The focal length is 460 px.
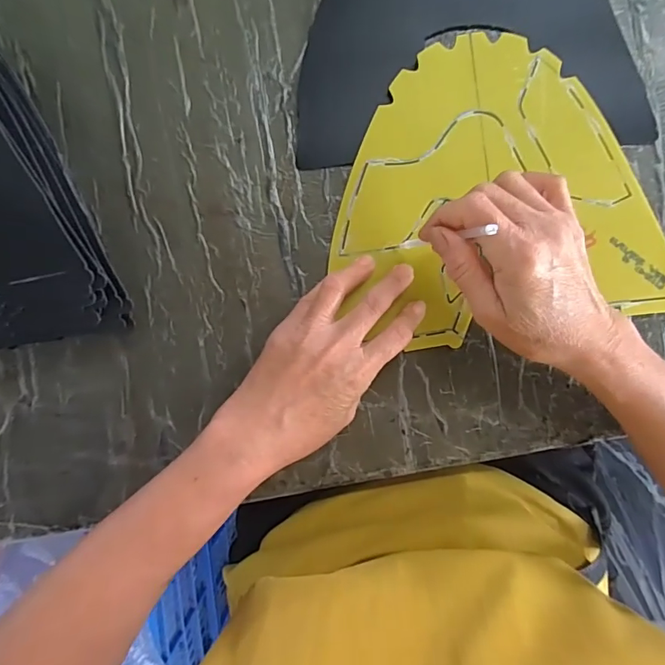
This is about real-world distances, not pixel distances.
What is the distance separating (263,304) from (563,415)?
23.5 cm

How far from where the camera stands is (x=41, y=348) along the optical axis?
1.160 feet

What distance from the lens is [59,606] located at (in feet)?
0.905

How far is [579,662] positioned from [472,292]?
0.184 meters

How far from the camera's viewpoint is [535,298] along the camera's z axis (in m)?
0.231

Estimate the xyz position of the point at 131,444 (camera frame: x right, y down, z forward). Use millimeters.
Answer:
(-146, 80, 354)

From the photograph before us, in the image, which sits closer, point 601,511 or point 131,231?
point 131,231

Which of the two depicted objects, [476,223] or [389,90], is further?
[389,90]

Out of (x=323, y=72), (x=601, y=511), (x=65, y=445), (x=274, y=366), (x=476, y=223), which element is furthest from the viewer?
(x=601, y=511)

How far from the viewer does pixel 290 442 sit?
0.286m

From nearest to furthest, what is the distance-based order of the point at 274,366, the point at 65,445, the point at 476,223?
1. the point at 476,223
2. the point at 274,366
3. the point at 65,445

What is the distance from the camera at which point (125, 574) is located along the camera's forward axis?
280 mm

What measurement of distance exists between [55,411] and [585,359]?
1.190 ft

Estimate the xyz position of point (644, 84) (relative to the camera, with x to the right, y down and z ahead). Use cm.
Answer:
(22.8, -18.1, 30.7)

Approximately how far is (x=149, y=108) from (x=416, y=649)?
38.1 cm

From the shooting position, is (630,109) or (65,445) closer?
(630,109)

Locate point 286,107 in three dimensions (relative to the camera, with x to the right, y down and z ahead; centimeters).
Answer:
(-3.3, -16.7, 33.0)

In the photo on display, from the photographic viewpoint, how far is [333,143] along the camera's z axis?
327mm

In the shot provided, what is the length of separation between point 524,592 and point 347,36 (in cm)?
37.8

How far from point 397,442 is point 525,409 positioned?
9.7cm

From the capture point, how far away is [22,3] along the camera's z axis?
1.097 ft

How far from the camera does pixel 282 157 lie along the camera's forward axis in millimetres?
334

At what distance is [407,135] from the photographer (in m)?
0.319
